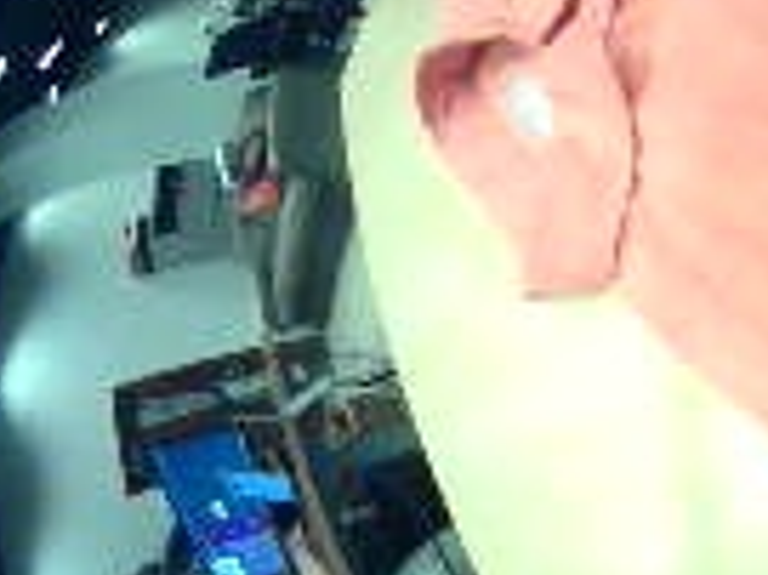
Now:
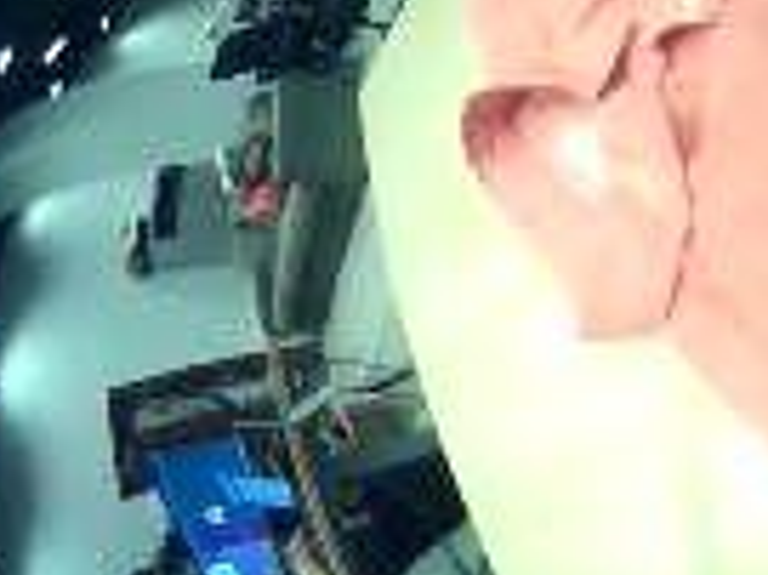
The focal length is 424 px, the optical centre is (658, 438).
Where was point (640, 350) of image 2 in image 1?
[594, 310]
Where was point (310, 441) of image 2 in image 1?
[305, 435]
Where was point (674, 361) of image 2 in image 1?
[630, 323]
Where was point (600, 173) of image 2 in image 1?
[549, 124]
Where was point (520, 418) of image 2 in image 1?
[487, 398]
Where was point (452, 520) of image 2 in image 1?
[443, 513]
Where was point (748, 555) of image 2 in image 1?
[725, 545]
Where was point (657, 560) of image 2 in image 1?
[629, 551]
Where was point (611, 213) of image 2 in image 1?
[555, 161]
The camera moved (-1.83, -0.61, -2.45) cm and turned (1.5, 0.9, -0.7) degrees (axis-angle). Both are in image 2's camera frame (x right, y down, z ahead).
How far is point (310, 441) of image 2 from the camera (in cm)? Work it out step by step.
Match in image 1: (305, 435)
Lens distortion: too large to triangulate
Estimated depth ≈ 85.5 cm
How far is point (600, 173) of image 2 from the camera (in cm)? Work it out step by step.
Match in image 1: (549, 124)
Lens distortion: too large to triangulate
Estimated depth ≈ 18.4 cm
